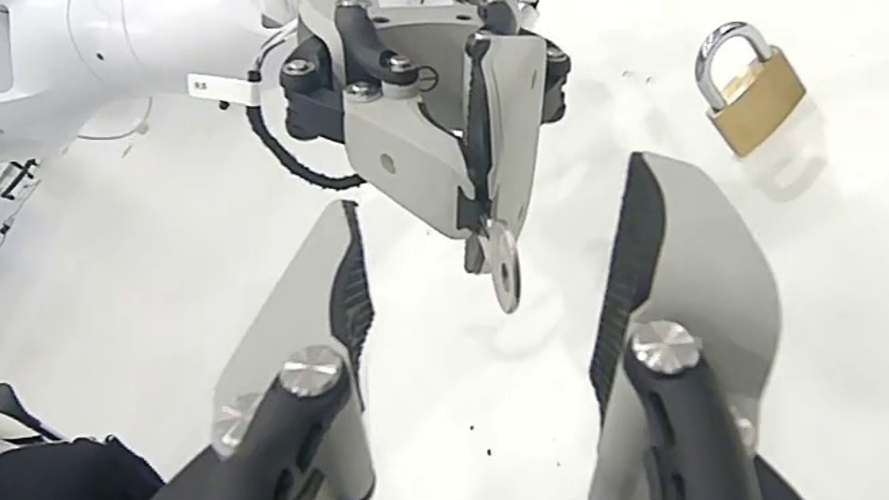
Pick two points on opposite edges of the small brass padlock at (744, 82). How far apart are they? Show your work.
Actual size ≈ 4.2 cm
Edge pixels: (708, 109), (785, 54)
Size in pixels = sqrt((785 - 708)^2 + (109 - 54)^2) = 95 px
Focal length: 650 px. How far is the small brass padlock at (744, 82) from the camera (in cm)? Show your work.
Depth = focal length * actual size / size in pixels = 650 * 4.2 / 95 = 28.7 cm
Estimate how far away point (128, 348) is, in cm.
296.6
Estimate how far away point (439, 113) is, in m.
0.210
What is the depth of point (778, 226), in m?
0.277
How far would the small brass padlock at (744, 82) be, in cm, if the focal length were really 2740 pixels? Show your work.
Depth = focal length * actual size / size in pixels = 2740 * 4.2 / 95 = 121.1 cm
